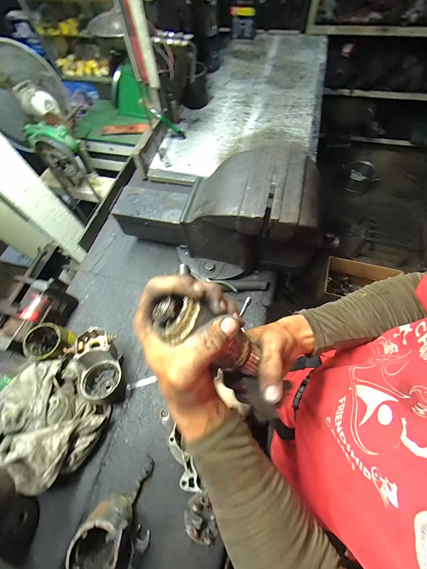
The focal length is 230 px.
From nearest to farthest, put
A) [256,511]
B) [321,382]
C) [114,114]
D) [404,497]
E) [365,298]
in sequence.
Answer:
[404,497] < [256,511] < [365,298] < [321,382] < [114,114]

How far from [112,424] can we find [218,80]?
1.44m

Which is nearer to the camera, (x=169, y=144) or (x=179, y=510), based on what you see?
(x=179, y=510)

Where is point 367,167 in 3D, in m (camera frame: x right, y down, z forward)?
(1.300, -0.990, 1.904)

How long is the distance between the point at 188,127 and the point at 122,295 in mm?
755

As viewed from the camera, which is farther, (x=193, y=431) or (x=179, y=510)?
(x=179, y=510)

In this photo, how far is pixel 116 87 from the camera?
103.0cm

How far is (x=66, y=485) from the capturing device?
18.59 inches

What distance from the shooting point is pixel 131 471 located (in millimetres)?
479

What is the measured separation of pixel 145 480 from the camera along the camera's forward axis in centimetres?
47.3

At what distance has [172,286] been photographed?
0.606ft

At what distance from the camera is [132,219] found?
59.9cm

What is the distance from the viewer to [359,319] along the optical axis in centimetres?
31.1

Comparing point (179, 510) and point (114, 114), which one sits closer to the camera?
point (179, 510)

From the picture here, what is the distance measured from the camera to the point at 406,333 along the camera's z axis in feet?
0.91

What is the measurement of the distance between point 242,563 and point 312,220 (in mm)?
462

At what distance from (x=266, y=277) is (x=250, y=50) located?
1.35 m

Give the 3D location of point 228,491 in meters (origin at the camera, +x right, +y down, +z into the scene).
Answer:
(0.014, 0.199, 0.218)

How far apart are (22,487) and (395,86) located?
2.88 meters

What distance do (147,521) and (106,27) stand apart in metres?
1.69

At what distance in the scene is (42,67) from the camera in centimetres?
115.7

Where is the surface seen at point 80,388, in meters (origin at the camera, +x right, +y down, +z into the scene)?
(-0.276, 0.216, 0.470)

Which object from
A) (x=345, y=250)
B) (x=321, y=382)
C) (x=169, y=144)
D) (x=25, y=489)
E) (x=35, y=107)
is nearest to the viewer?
(x=321, y=382)
